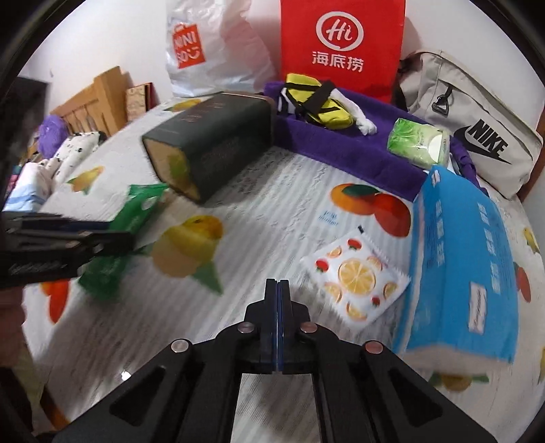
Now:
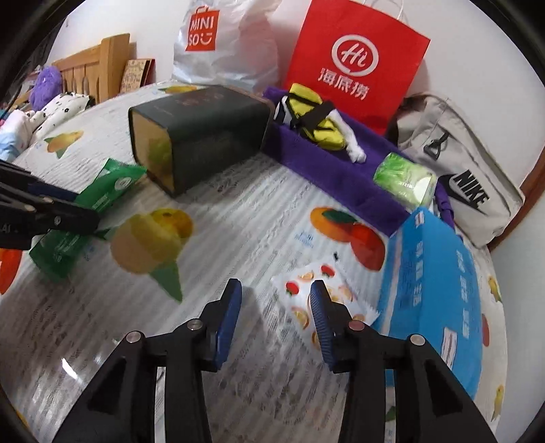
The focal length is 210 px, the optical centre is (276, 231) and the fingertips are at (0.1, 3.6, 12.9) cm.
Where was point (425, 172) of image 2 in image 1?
[435, 131]
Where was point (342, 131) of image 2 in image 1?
[347, 108]
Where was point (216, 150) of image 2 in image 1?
[229, 155]
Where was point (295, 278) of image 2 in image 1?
[324, 255]
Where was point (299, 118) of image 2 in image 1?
[302, 105]
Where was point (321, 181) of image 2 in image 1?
[335, 161]
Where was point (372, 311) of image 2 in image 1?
[403, 277]
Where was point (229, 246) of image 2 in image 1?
[258, 238]
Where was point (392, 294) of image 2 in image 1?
[419, 257]
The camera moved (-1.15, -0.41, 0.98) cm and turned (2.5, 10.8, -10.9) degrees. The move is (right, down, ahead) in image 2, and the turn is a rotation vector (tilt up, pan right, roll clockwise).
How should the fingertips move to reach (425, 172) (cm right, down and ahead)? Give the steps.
Match in image 1: (435, 131)
Lens distortion: too large to triangulate
Depth ≈ 20.5 cm
Right of the camera ≈ 18.4 cm
Down from the camera ≈ -7.3 cm
Offset = (right, down, depth) - fingertips = (18.4, -7.3, 20.5) - (0.1, 3.6, 12.9) = (18.3, -10.9, 7.6) cm
Would closing now pinch that exact spot? no
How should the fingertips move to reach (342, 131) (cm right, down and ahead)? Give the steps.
Match in image 1: (347, 108)
Lens distortion: too large to triangulate
Depth ≈ 26.3 cm
Right of the camera ≈ 9.3 cm
Down from the camera ≈ -14.2 cm
Offset = (right, down, depth) - fingertips = (9.3, -14.2, 26.3) - (0.1, 3.6, 12.9) = (9.2, -17.8, 13.4) cm
Would closing now pinch that exact spot? no
